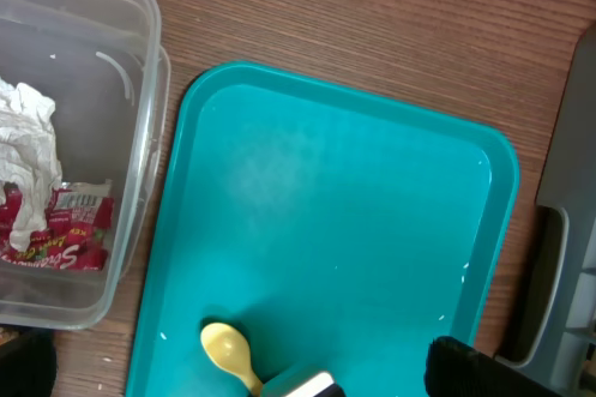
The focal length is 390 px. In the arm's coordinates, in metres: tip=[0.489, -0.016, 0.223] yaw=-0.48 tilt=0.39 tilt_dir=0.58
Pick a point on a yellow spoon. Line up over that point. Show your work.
Yellow spoon: at (223, 342)
Going straight down, the gripper lands at: (187, 222)
Offset right in the picture ≈ 0.028 m
Offset up in the picture ≈ -0.099 m
Picture right, in the arm's axes = (cos(yaw), sin(yaw)) = (cos(-0.48), sin(-0.48)) = (0.887, -0.462)
Picture up, in the arm's axes = (-sin(yaw), cos(yaw)) = (0.462, 0.887)
Move = offset right * picture right + offset up * picture up = 0.028 * (0.887, -0.462) + (-0.099) * (0.462, 0.887) = (-0.021, -0.101) m
Goal = tip + move = (0.489, -0.016) + (-0.021, -0.101) = (0.468, -0.117) m
Length of the move = sqrt((-0.021)^2 + (-0.101)^2) = 0.103 m
Lined up before moving (within 0.02 m)? 0.103 >= 0.02, so no
